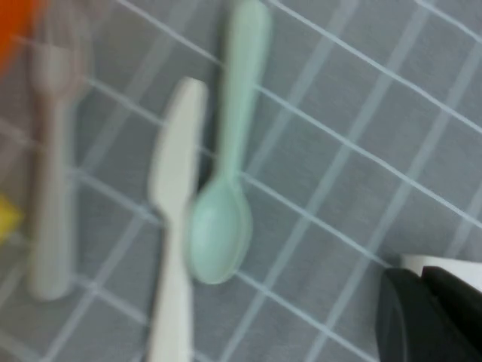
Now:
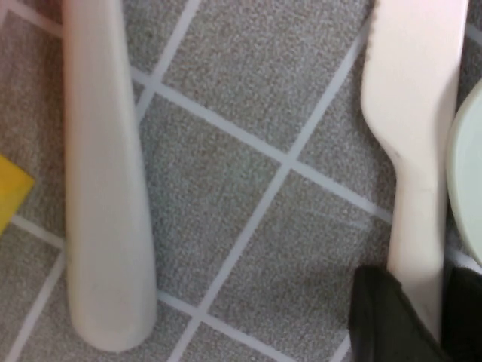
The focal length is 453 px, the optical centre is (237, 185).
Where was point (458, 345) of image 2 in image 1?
on the gripper
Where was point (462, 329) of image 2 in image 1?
on the gripper
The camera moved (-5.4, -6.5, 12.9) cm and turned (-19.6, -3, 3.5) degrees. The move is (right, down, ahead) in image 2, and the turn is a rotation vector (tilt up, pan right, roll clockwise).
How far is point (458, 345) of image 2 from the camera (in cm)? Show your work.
Same point in image 1: it moves with the camera, so can't triangulate
Depth by eye ≈ 10.4 cm
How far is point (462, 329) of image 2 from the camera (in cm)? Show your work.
Same point in image 1: it moves with the camera, so can't triangulate
Depth by eye ≈ 10.2 cm
